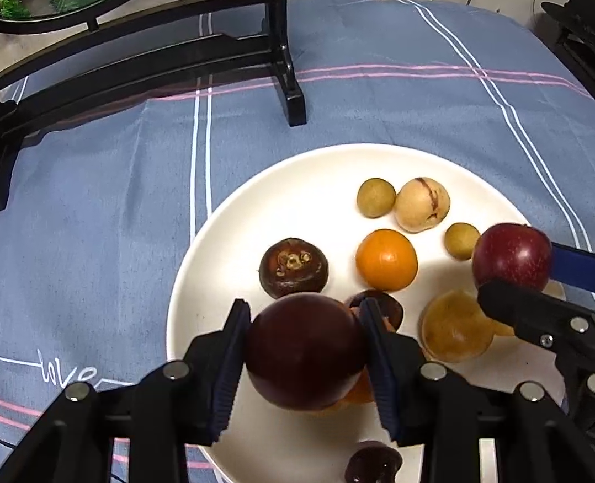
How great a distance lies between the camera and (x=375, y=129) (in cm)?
28.4

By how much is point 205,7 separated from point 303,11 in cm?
20.2

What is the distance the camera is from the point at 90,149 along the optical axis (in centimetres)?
28.2

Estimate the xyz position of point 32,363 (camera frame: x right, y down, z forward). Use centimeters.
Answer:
(-19.9, 9.6, 18.6)

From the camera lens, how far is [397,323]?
0.18 meters

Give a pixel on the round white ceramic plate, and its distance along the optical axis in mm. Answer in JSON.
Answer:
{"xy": [214, 257], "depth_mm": 203}

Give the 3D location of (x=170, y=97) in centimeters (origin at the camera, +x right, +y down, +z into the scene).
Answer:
(-13.4, -14.9, 31.5)

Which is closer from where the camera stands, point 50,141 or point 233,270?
point 233,270

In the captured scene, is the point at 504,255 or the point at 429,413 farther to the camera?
the point at 504,255

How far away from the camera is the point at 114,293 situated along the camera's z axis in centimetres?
21.6

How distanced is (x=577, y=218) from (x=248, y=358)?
0.978ft

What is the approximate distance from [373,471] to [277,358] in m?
0.11

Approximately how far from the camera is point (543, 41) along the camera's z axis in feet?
2.79

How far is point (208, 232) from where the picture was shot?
202 mm

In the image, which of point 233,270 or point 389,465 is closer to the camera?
point 389,465

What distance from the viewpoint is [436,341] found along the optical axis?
0.579ft

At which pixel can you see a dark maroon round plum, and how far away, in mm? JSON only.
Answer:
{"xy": [303, 356], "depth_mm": 92}

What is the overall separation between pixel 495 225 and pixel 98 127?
357 millimetres

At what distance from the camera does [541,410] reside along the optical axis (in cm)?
5.6
